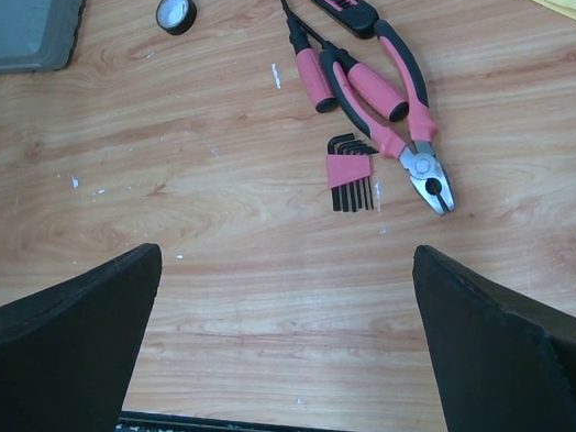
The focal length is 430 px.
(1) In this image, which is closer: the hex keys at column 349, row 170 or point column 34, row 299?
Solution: Point column 34, row 299.
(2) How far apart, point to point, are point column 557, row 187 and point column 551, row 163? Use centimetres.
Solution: ~1.7 cm.
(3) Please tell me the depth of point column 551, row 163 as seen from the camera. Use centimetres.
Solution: ~28.3 cm.
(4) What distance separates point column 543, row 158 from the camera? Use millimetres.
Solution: ~286 mm.
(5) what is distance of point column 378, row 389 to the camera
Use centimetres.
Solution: ~31.2 cm.
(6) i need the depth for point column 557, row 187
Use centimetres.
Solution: ~28.0 cm.
